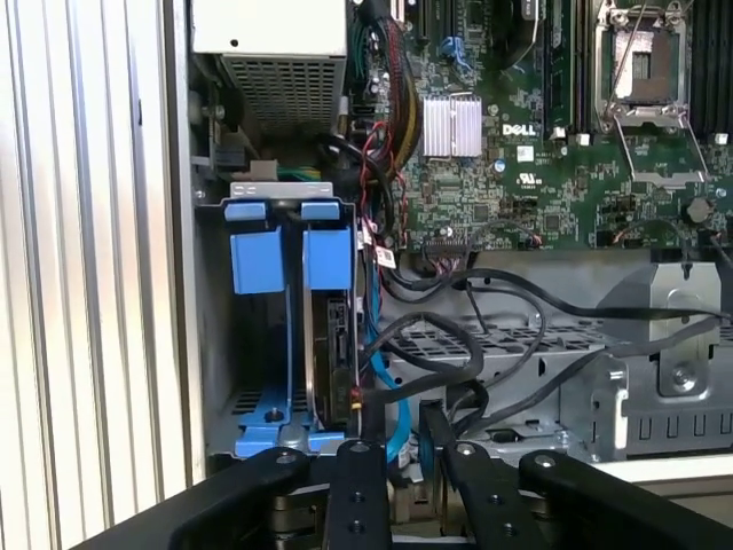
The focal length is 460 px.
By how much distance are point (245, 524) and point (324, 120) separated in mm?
236

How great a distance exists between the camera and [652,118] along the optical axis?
348mm

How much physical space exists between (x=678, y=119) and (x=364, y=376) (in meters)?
0.322

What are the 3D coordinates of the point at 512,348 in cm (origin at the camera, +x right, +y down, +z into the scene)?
(9.1, 4.2, 28.0)

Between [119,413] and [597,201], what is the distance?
40.6 centimetres

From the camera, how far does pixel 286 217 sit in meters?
0.206

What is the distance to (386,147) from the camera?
0.908 feet

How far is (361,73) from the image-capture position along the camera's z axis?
306mm

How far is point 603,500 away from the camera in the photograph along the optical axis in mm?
92

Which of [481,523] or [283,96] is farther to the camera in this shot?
[283,96]

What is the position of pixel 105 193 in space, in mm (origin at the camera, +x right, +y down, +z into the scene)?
(-193, -65, 334)

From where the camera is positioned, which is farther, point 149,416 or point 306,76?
point 149,416

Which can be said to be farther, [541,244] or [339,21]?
[541,244]

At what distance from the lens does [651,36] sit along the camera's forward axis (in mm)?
351

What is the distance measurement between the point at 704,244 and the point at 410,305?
0.812 ft

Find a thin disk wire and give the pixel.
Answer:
[400, 426]

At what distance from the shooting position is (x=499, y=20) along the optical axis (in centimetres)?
29.9

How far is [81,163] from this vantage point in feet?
1.085

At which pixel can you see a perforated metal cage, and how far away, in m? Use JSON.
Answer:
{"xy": [540, 367], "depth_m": 0.275}
